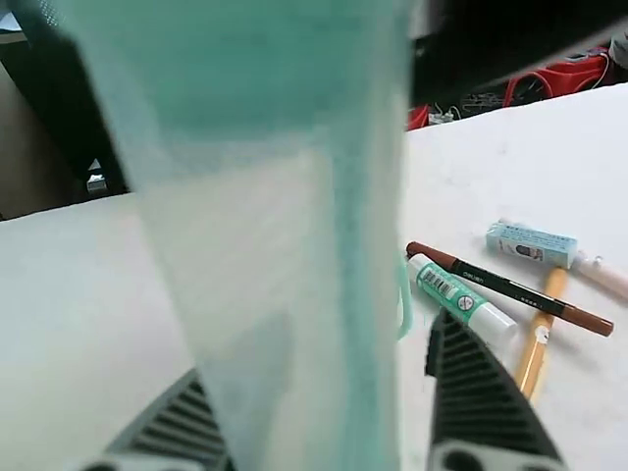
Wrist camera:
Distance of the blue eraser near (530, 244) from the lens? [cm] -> 29.3
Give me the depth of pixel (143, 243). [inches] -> 12.8
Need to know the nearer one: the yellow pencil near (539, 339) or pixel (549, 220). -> yellow pencil near (539, 339)
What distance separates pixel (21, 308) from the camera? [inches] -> 11.6
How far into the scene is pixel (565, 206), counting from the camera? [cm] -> 33.6
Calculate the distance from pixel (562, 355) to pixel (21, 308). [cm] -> 33.0
